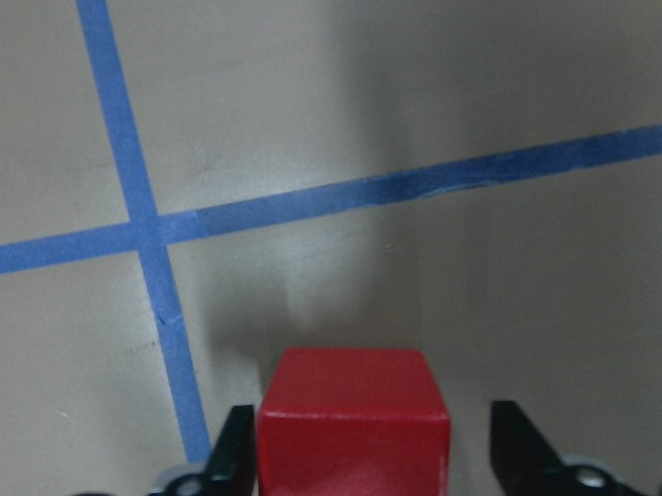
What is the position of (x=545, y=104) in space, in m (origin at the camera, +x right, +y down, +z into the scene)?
(0.069, -0.048, 0.157)

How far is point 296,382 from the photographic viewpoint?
141 mm

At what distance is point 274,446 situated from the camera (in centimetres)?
12.4

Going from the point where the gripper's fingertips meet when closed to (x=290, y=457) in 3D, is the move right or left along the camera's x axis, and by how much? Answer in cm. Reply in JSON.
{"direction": "left", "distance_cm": 2.4}

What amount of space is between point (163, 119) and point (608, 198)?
0.151 metres

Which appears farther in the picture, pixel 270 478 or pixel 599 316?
pixel 599 316

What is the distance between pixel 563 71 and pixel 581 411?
11.8cm

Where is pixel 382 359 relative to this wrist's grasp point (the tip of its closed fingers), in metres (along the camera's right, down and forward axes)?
(0.004, -0.021, 0.000)

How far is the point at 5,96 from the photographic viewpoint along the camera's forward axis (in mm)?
161

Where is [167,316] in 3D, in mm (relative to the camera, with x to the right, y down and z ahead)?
(-59, 24, 170)

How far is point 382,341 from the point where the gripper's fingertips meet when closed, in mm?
27

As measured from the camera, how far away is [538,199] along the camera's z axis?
161 millimetres

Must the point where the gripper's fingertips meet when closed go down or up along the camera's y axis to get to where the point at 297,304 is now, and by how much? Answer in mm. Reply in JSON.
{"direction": "up", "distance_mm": 38}

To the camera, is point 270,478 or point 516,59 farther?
point 516,59

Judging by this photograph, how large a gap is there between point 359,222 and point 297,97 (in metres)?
0.046

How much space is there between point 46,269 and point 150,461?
0.080 meters

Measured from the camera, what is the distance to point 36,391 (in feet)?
0.573

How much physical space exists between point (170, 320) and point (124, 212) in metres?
0.041

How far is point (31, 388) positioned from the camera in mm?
175

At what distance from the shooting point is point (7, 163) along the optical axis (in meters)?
0.164

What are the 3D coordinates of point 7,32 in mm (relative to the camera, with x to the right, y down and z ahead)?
(-108, -72, 158)

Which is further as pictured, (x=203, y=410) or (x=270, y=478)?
(x=203, y=410)

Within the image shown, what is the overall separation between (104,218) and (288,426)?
0.319 ft

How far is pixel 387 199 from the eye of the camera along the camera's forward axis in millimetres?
163

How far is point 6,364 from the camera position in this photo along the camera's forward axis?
0.569ft
